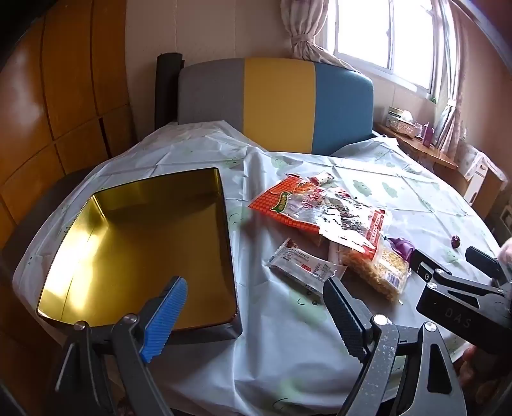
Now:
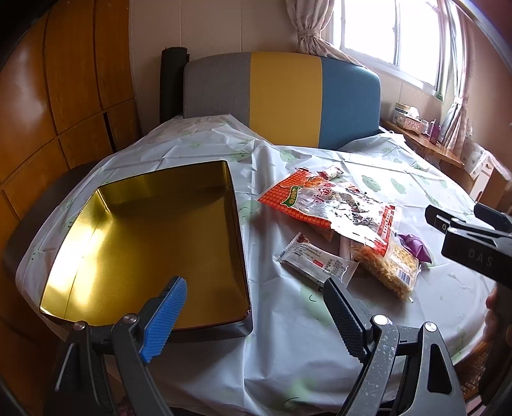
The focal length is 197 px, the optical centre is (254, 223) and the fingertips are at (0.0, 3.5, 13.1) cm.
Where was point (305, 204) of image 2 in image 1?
[295, 209]
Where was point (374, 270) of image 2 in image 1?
[363, 274]
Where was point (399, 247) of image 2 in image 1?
[389, 251]
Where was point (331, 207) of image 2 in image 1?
[320, 213]
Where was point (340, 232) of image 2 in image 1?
[328, 237]
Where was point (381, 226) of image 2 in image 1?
[370, 231]
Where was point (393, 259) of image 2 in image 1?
[382, 262]
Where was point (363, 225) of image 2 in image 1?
[352, 230]
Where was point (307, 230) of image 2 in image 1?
[296, 236]
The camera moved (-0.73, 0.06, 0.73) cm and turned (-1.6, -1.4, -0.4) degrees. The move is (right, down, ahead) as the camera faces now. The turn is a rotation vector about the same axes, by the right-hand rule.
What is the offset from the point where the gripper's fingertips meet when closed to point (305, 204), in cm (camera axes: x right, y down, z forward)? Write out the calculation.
Same point in image 1: (295, 209)
Lens distortion: small
Corrected for the turn = (295, 209) rotated by (1.6, 1.4, 0.4) degrees = (300, 204)
Parallax in x = 300 - 305 = -5 px, too small to triangulate
Depth ~ 27.3 cm
Right of the camera ~ 7.3 cm
Down from the camera ~ -2.8 cm
Offset = (right, down, depth) - fingertips = (7.3, -2.8, 27.3) - (0.0, 3.5, 13.1) = (7.3, -6.3, 14.2) cm
Would closing now pinch that exact spot? no
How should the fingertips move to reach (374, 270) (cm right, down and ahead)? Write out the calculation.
Same point in image 1: (363, 274)
Lens distortion: too large to triangulate
Depth ~ 20.1 cm
Right of the camera ~ 14.5 cm
Down from the camera ~ 5.7 cm
Offset = (right, down, depth) - fingertips = (14.5, 5.7, 20.1) - (0.0, 3.5, 13.1) = (14.5, 2.2, 7.0) cm
Would closing now pinch that exact spot? no
